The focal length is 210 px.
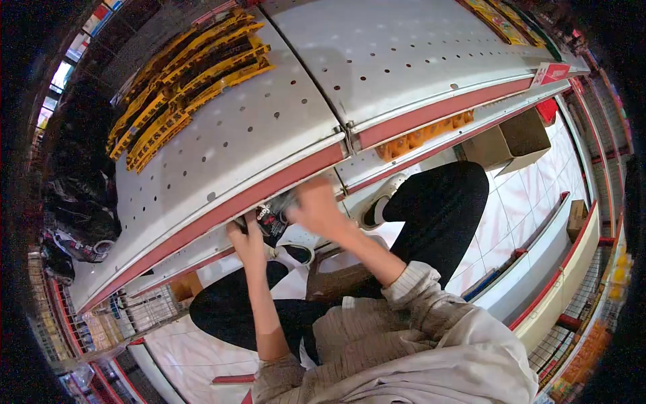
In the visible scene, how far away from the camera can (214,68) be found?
12.1cm

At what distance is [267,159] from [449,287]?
1087 millimetres

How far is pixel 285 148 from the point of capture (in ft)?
0.492

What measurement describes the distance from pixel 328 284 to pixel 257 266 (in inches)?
12.95

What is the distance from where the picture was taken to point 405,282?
331mm

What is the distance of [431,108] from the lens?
155 mm

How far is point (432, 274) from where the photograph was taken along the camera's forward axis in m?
0.338

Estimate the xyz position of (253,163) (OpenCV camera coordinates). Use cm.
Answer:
(-5.4, -3.3, 15.1)

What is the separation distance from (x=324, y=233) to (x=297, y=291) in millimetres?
649

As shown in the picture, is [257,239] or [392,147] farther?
[392,147]

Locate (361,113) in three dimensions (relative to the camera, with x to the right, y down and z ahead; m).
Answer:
(0.030, -0.073, 0.148)

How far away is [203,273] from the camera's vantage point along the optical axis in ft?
2.878

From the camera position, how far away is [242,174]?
151 mm

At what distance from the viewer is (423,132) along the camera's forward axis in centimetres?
38.1

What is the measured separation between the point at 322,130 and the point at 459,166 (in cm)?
42.3

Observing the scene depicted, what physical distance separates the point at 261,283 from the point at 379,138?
0.276 meters

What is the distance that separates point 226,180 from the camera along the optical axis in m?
0.152

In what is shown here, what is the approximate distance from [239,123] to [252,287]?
26.1 cm

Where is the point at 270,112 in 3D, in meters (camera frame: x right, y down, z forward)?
(-0.043, -0.077, 0.153)
